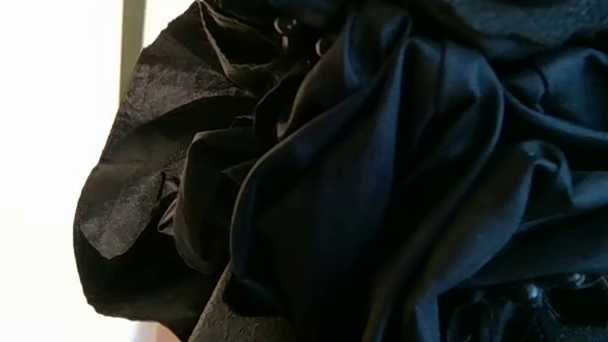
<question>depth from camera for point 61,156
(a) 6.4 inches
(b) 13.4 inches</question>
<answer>b</answer>
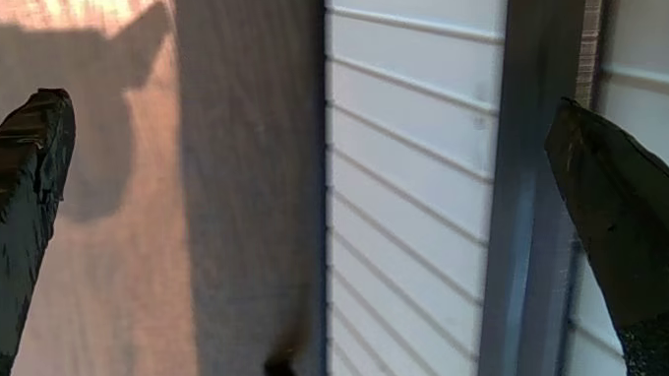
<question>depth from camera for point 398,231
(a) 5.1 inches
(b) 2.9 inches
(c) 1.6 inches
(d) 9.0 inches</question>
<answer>d</answer>
